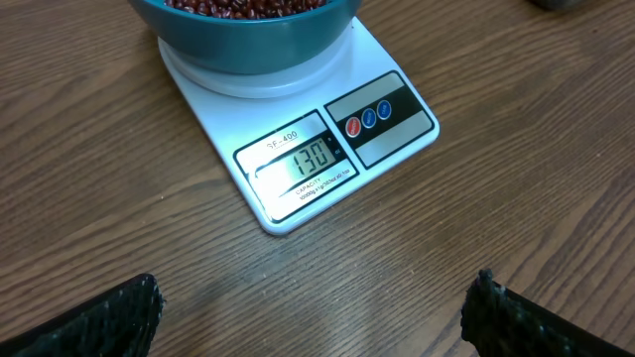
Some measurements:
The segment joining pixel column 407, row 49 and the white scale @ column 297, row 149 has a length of 15.1 centimetres.
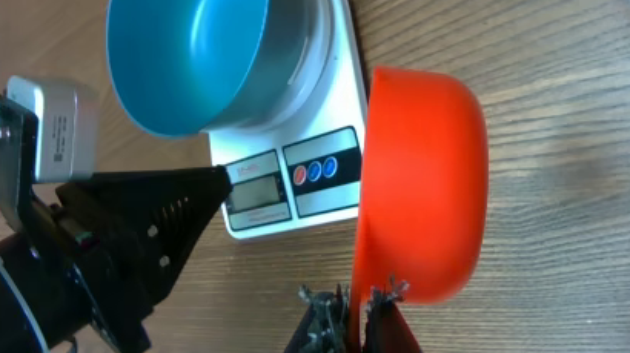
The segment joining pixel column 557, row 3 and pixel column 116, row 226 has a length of 26.8 centimetres.
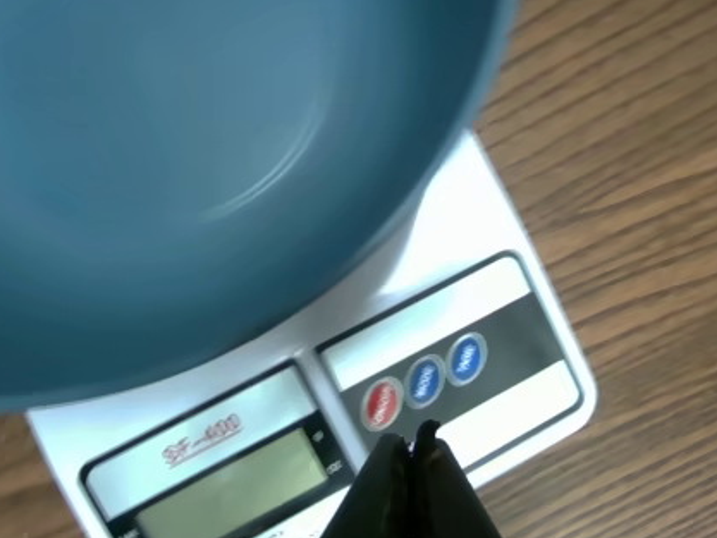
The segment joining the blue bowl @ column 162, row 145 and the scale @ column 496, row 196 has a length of 9.6 centimetres.
